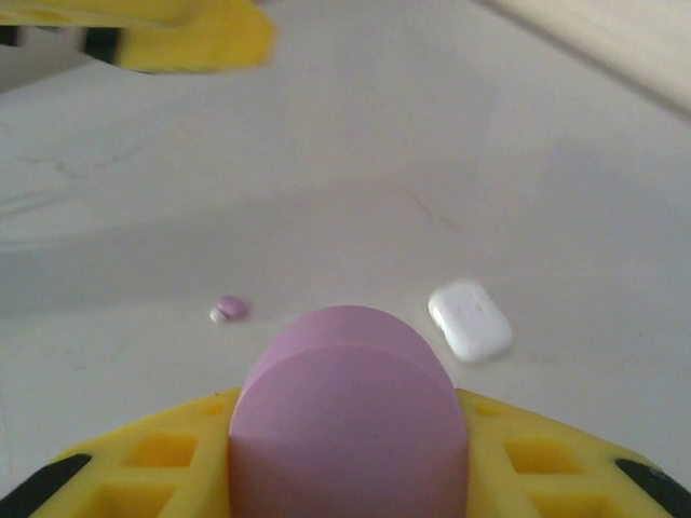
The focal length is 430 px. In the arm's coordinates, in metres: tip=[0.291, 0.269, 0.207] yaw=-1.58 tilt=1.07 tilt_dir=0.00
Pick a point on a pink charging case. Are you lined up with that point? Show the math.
Pink charging case: at (348, 421)
Spot straight below the gripper: (349, 410)
Error right in the image ≈ 0.000 m
Error up in the image ≈ -0.009 m
Image right, in the arm's axes = (cos(yaw), sin(yaw)) = (cos(-1.58), sin(-1.58)) = (-0.009, -1.000)
Image up, in the arm's axes = (-sin(yaw), cos(yaw)) = (1.000, -0.009)
Move = error right × image right + error up × image up = 0.000 × (-0.009, -1.000) + (-0.009) × (1.000, -0.009) = (-0.009, 0.000) m
New position = tip + move = (0.291, 0.269) + (-0.009, 0.000) = (0.282, 0.269) m
Distance to move = √((-0.009)² + 0.000²) = 0.009 m
Lined up (within 0.02 m)? 0.009 < 0.02, so yes
